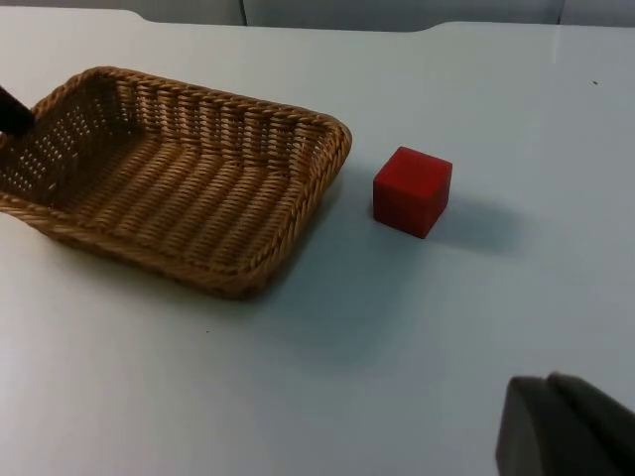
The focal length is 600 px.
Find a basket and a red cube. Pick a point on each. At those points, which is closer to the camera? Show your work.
Basket: pixel (194, 183), depth ≈ 57.0 cm
Red cube: pixel (411, 185), depth ≈ 48.3 cm
Comparison: 48.3 < 57.0
Closer to the camera: red cube
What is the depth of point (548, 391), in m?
0.11
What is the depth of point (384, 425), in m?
0.41
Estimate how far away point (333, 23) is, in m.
0.83
